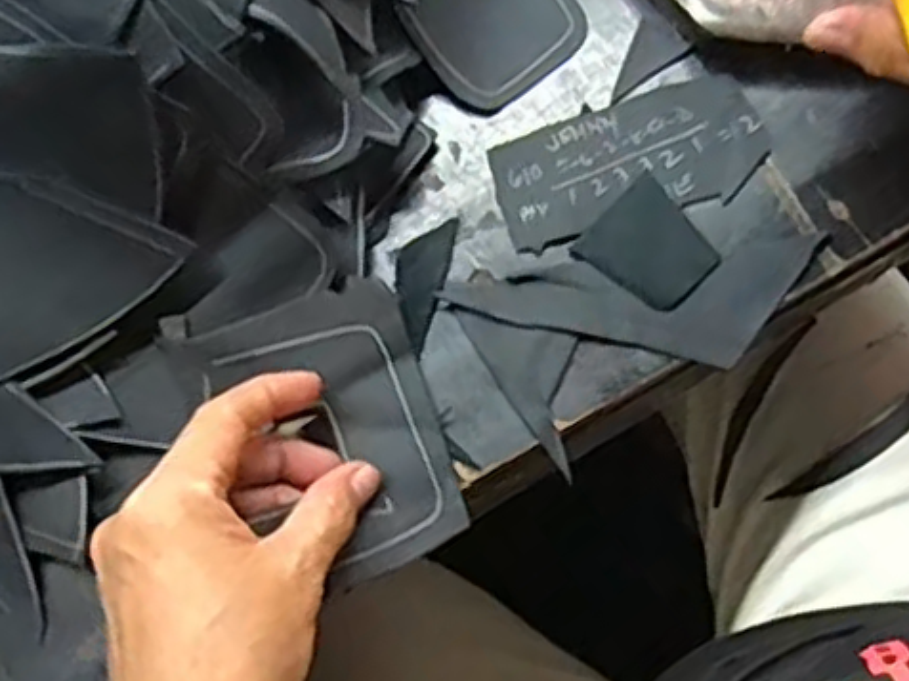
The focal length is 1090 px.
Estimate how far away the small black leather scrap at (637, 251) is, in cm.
43.3
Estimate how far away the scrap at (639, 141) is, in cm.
44.6
